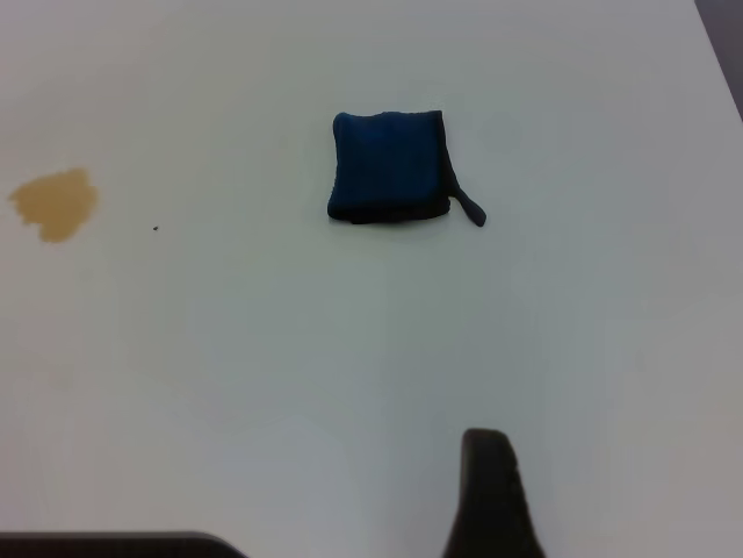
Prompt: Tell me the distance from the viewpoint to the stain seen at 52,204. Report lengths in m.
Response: 0.601

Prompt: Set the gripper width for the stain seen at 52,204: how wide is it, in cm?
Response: 6.2

